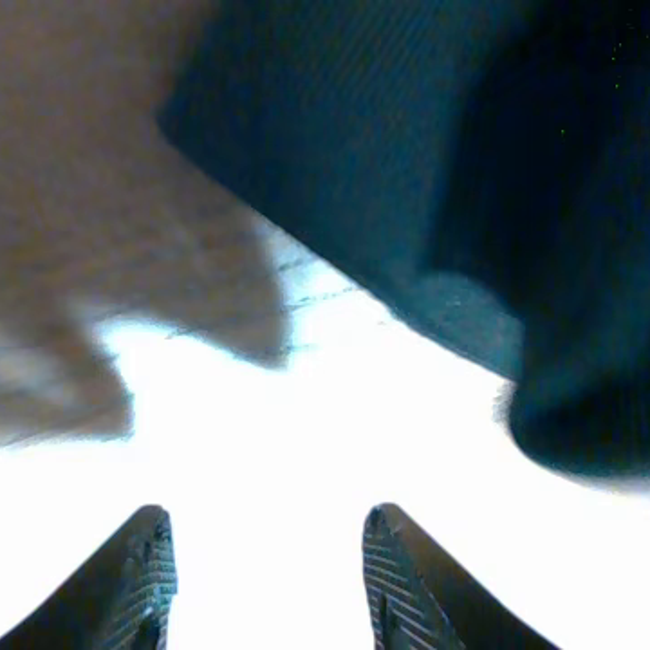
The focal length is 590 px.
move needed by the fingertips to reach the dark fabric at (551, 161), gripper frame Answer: 5.1 cm right / 5.3 cm up / 3.6 cm forward.
